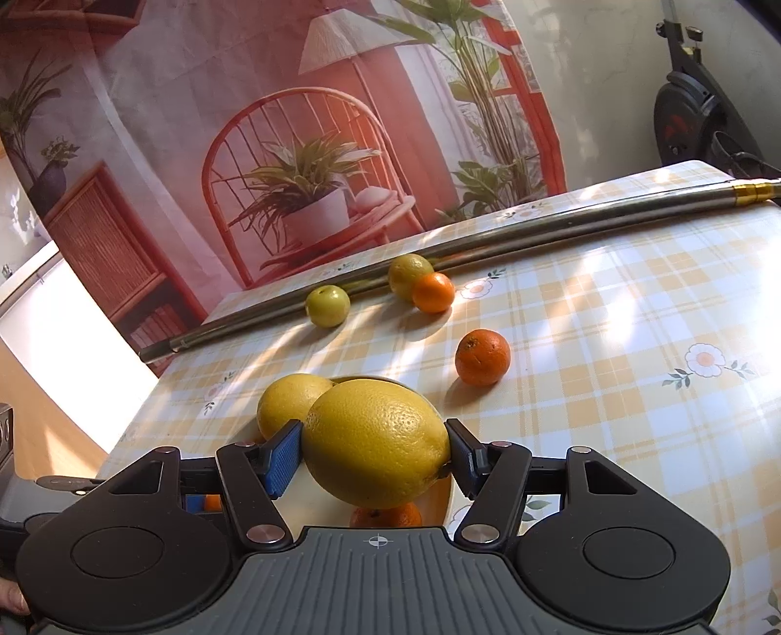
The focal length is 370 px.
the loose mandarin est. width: 1.5 in
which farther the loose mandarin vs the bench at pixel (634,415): the loose mandarin
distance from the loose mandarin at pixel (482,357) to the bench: 4.1 in
